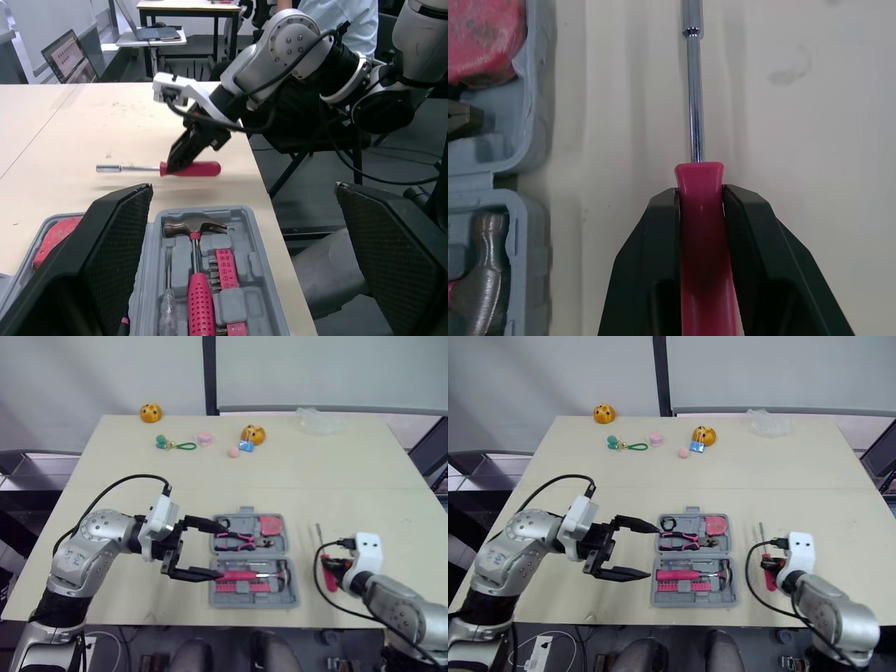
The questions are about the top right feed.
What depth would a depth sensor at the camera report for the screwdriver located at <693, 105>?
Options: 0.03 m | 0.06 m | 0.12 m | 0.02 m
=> 0.12 m
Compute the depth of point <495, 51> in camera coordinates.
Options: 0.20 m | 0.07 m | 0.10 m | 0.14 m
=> 0.14 m
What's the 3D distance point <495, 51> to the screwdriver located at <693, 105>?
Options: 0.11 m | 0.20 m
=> 0.11 m
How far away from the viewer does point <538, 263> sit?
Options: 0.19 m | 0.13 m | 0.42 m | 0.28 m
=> 0.13 m
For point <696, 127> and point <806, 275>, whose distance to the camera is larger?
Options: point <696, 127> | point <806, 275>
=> point <696, 127>
